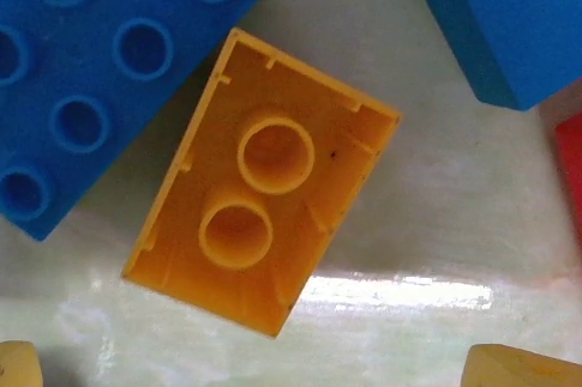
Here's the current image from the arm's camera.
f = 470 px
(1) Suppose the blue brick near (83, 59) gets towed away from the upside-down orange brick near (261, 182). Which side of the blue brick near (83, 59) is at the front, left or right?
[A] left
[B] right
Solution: A
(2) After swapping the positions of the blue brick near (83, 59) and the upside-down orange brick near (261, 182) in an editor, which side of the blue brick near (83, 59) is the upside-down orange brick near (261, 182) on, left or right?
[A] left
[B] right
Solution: A
